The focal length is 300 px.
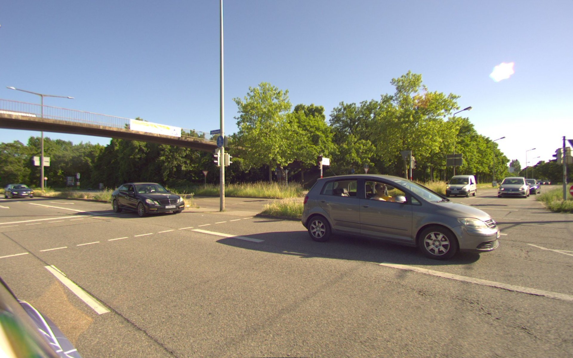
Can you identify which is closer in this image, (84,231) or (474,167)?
(84,231)

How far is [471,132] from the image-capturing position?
54.9 m

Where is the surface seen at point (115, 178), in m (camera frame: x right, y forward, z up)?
(-35.25, 63.03, -0.10)

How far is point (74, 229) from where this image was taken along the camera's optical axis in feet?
31.9

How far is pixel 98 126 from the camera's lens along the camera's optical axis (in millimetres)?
24094

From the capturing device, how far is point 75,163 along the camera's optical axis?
74.6 metres

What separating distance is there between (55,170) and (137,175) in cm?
3065

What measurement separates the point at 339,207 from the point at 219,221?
227 inches

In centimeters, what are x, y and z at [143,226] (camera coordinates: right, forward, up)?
(-475, 1021, -163)

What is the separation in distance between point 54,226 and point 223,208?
7873 mm

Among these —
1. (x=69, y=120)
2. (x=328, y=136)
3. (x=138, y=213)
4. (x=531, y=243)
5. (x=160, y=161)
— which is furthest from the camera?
(x=160, y=161)

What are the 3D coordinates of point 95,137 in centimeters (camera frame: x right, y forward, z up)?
(-1649, 2625, 346)

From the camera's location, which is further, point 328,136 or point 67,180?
point 67,180

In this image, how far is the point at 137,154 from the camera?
56003mm

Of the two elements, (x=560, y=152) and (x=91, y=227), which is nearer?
(x=91, y=227)

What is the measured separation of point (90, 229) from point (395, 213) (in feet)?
30.6

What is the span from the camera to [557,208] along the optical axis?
13320 millimetres

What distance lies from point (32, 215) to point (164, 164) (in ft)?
125

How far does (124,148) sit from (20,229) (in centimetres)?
5653

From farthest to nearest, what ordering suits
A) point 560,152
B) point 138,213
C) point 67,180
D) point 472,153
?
point 67,180 > point 472,153 > point 560,152 > point 138,213

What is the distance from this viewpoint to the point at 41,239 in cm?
822

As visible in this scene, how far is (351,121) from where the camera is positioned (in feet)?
163

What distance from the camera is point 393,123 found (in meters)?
26.9
